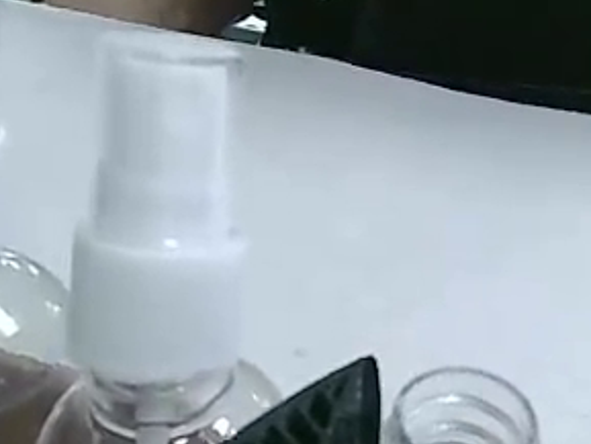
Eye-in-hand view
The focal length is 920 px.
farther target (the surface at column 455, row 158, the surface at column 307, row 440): the surface at column 455, row 158
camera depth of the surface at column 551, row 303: 32.5cm
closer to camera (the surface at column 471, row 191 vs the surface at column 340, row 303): the surface at column 340, row 303
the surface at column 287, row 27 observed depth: 60.9cm
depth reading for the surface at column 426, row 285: 33.3cm
